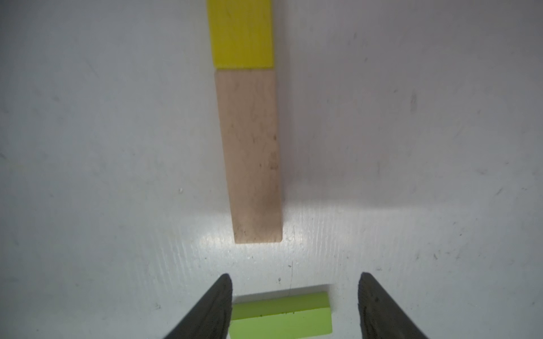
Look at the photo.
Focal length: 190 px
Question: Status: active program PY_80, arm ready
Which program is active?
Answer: PY_80

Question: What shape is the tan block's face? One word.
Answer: Rectangular

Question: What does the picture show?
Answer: A gripper's dark fingertips are near a green block on a pale surface, with a tan block and a yellow one further up.

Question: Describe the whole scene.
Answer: Three plain coloured blocks lie on a pale, slightly marked surface. A yellow one at the top edge touches the end of a tan one, and a green one lies separately near the bottom. Two dark gripper fingertips reach in from the bottom edge, on either side of the green block.

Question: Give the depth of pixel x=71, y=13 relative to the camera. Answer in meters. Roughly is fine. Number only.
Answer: 0.09

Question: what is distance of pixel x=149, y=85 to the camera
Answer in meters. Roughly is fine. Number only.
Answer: 0.10

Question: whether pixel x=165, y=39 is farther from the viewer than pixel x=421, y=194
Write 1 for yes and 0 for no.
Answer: 0

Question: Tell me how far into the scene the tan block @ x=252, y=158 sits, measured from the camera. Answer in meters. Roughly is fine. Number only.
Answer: 0.10

